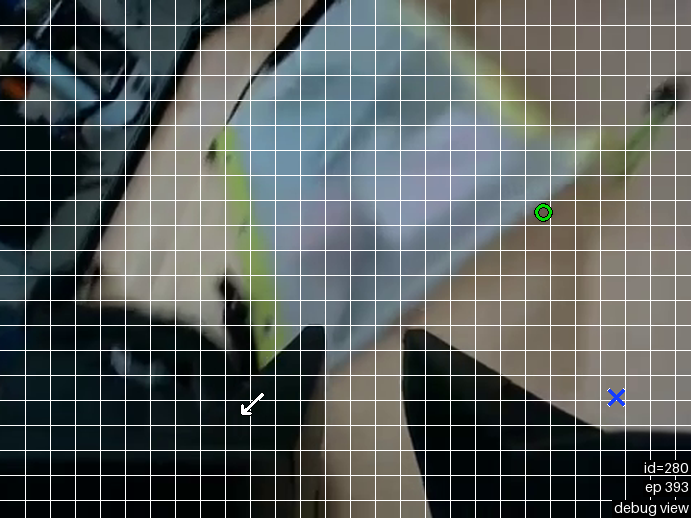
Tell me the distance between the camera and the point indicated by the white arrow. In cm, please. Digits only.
6.3

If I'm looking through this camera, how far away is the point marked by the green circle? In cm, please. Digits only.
28.4

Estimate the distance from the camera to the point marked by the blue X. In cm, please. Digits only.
21.9

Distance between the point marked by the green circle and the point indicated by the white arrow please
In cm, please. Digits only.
26.2

